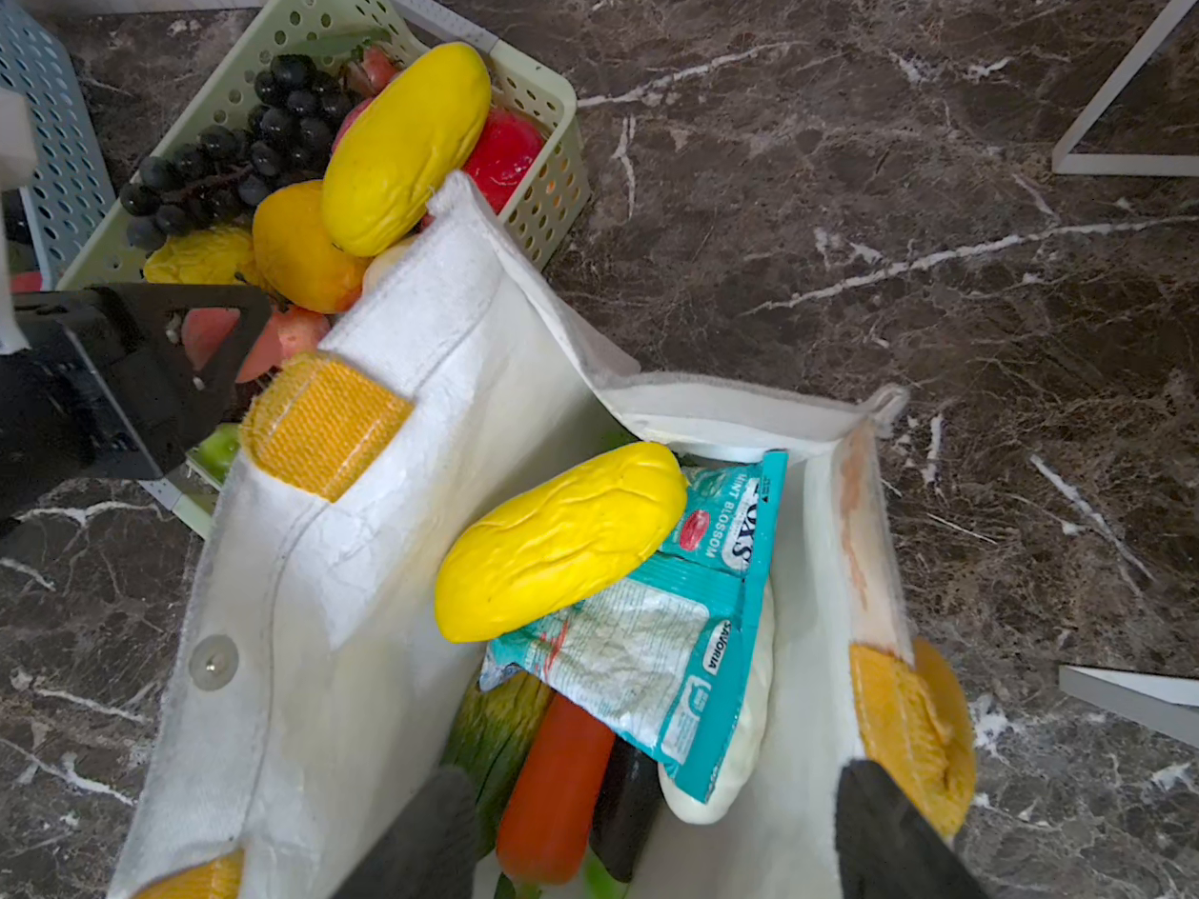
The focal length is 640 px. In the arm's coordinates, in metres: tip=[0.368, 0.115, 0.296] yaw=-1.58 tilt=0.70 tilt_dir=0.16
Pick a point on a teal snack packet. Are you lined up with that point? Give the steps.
Teal snack packet: pixel (648, 651)
Where the gripper would land if it went straight down: (708, 668)
Gap right in the image: about -0.025 m
Gap up in the image: about 0.005 m
Image right, in the arm's axes = (cos(yaw), sin(yaw)) = (cos(-1.58), sin(-1.58)) = (-0.009, -1.000)
Image up, in the arm's axes = (-sin(yaw), cos(yaw)) = (1.000, -0.009)
Move = gap right * image right + gap up * image up = -0.025 * (-0.009, -1.000) + 0.005 * (1.000, -0.009) = (0.005, 0.025) m
Goal = tip + move = (0.368, 0.115) + (0.005, 0.025) = (0.373, 0.140) m
Length of the move = sqrt(0.005^2 + 0.025^2) = 0.025 m
Lined up (within 0.02 m)? 0.025 >= 0.02, so no
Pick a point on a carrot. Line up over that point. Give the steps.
Carrot: pixel (546, 823)
Where the gripper would land if it went straight down: (708, 668)
Gap right in the image: about -0.078 m
Gap up in the image: about -0.070 m
Image right, in the arm's axes = (cos(yaw), sin(yaw)) = (cos(-1.58), sin(-1.58)) = (-0.009, -1.000)
Image up, in the arm's axes = (-sin(yaw), cos(yaw)) = (1.000, -0.009)
Move = gap right * image right + gap up * image up = -0.078 * (-0.009, -1.000) + (-0.070) * (1.000, -0.009) = (-0.069, 0.079) m
Goal = tip + move = (0.368, 0.115) + (-0.069, 0.079) = (0.299, 0.194) m
Length of the move = sqrt((-0.069)^2 + 0.079^2) = 0.105 m
Already lined up (within 0.02 m)? 0.105 >= 0.02, so no
